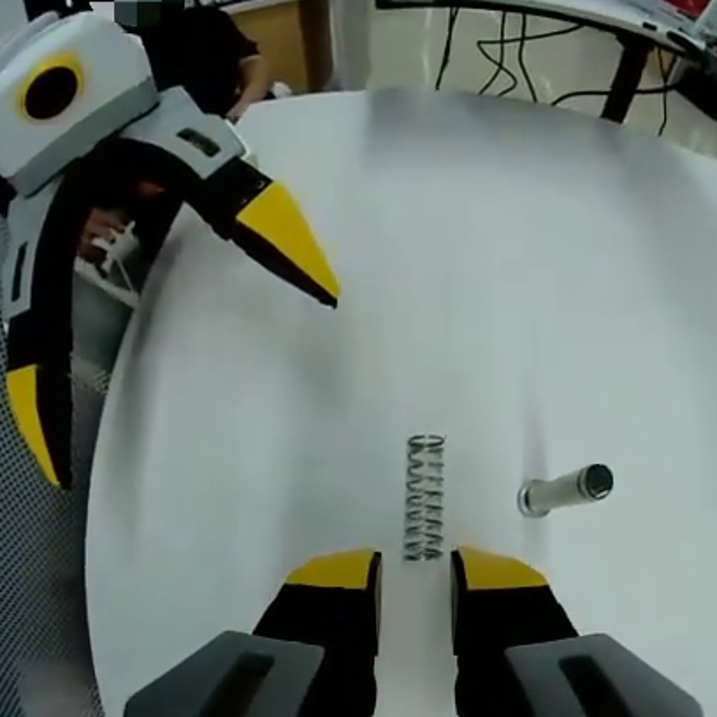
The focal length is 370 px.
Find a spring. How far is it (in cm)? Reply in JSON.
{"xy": [424, 496], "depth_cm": 14.9}
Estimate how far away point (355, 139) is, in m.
0.249
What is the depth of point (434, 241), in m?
0.202
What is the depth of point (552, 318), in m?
0.183
